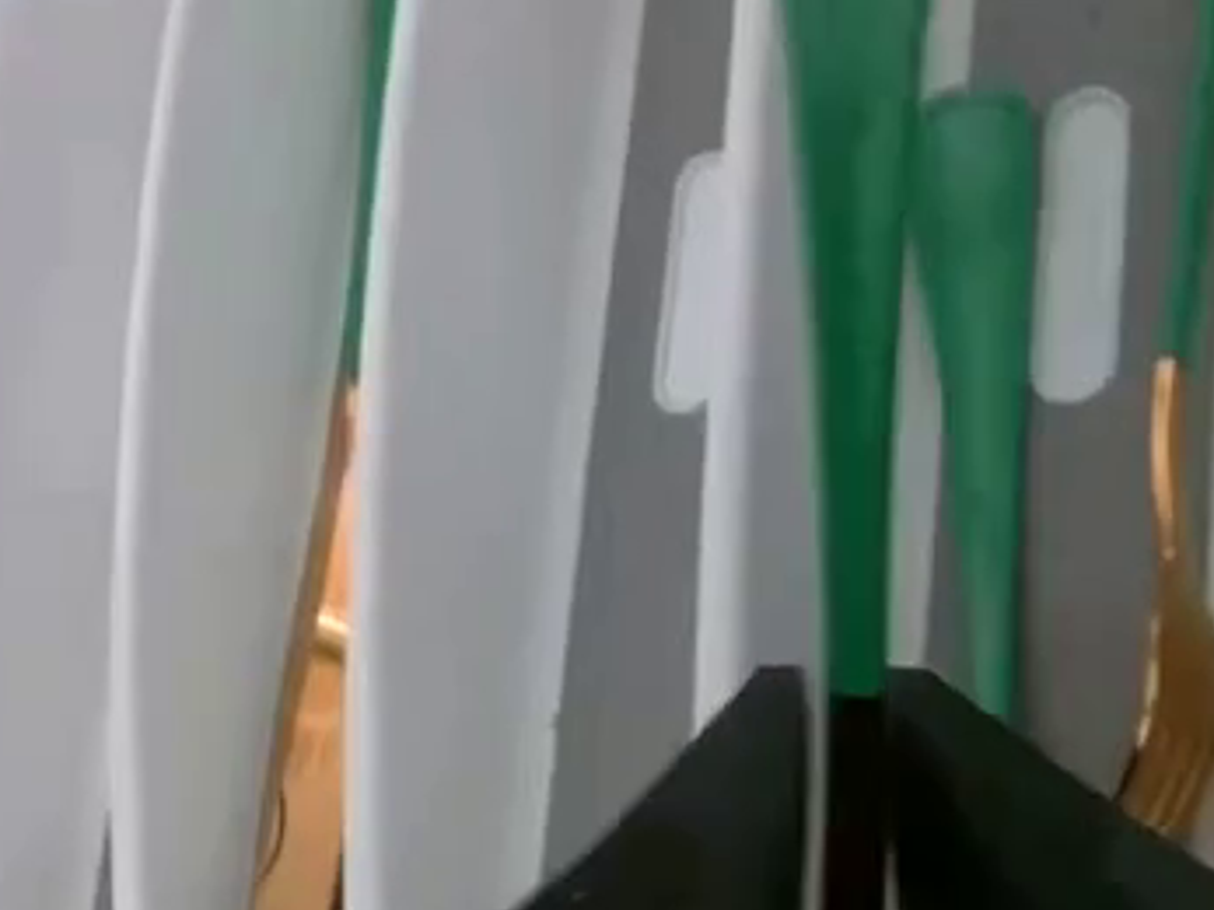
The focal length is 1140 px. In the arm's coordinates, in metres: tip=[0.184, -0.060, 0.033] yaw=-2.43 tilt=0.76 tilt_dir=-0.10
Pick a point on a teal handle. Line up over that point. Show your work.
Teal handle: at (977, 201)
Where the gripper would land: (991, 700)
Offset right in the picture ≈ 0.005 m
Offset up in the picture ≈ 0.060 m
Picture right, in the arm's axes = (cos(yaw), sin(yaw)) = (cos(-2.43), sin(-2.43)) = (-0.757, -0.653)
Picture up, in the arm's axes = (-sin(yaw), cos(yaw)) = (0.653, -0.757)
Move = offset right × picture right + offset up × picture up = 0.005 × (-0.757, -0.653) + 0.060 × (0.653, -0.757) = (0.035, -0.049) m
Goal = tip + move = (0.184, -0.060) + (0.035, -0.049) = (0.219, -0.109) m
Length of the move = √(0.035² + (-0.049)²) = 0.060 m
Lined up before the move (within 0.02 m)? 0.060 ≥ 0.02, so no
